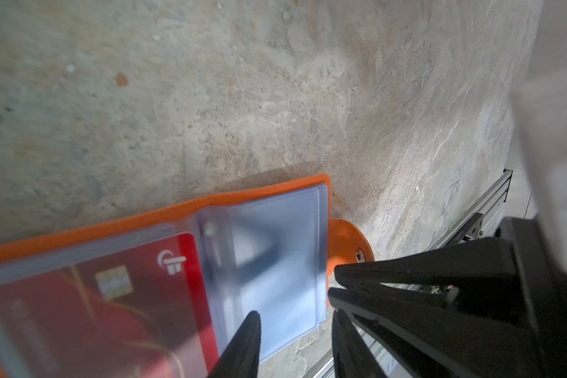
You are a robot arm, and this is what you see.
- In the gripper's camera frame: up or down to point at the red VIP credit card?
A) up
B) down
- A
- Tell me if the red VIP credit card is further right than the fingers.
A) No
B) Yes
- A
